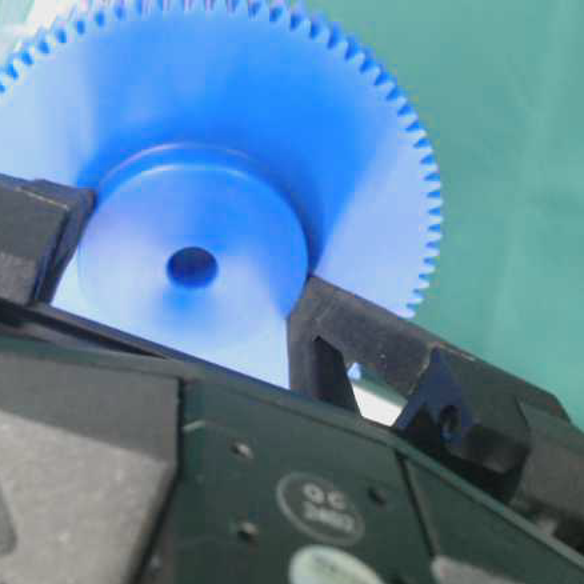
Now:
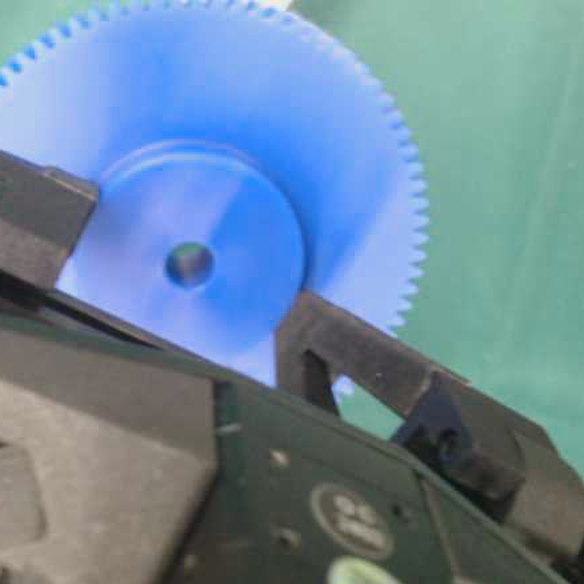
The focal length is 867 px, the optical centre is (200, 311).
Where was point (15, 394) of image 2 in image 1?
moved
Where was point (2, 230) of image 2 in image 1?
moved
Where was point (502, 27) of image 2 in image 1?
out of view
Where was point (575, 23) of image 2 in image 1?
out of view
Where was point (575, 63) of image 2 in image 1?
out of view
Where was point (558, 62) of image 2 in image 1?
out of view
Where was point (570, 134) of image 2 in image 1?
out of view
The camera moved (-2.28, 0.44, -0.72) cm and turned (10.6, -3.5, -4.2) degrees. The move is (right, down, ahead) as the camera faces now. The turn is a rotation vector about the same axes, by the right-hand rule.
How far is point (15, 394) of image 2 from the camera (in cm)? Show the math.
In image 1: it moved, so can't triangulate
Depth by eye: about 9.2 cm
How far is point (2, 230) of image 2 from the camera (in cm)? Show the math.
In image 1: it moved, so can't triangulate
Depth by eye: about 12.6 cm
